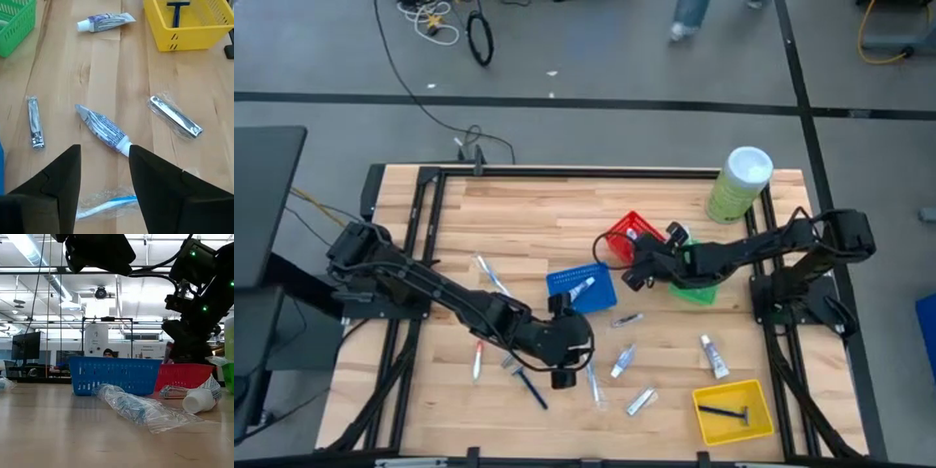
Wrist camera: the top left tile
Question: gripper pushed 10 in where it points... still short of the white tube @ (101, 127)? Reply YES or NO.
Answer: NO

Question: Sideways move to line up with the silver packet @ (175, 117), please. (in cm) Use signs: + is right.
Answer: 10.8

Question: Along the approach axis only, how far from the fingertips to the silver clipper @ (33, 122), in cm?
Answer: 16.2

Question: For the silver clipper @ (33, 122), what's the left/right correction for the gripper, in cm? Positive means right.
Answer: -8.1

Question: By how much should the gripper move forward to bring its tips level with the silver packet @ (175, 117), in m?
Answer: 0.172

